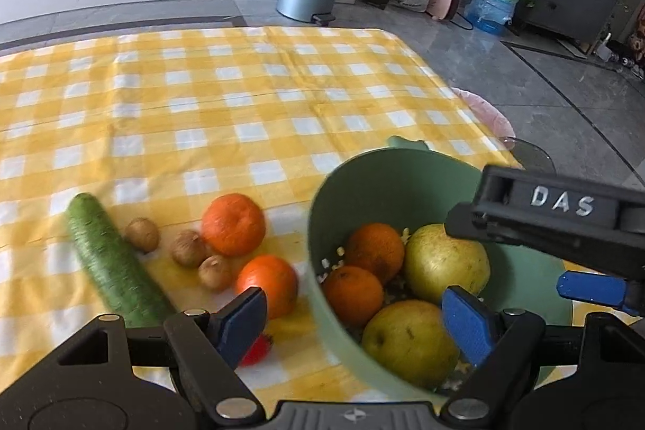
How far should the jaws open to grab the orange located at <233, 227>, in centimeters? Roughly 4.6 centimeters.
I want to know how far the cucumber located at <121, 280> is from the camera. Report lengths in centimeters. Roughly 21.0 centimeters.
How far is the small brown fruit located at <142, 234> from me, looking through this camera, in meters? Roughly 0.252 meters.
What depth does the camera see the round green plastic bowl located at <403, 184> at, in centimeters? Roughly 31.3 centimeters.
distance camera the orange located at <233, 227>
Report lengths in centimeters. Roughly 26.4 centimeters.
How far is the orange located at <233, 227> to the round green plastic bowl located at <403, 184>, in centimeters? Roughly 13.6 centimeters.
